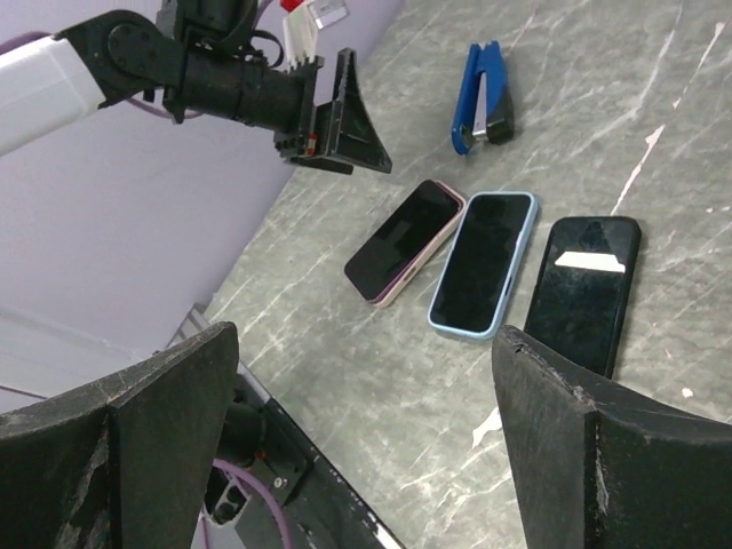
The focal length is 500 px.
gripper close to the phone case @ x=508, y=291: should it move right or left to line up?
Right
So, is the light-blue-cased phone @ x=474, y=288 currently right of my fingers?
Yes
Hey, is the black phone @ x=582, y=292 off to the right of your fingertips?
Yes
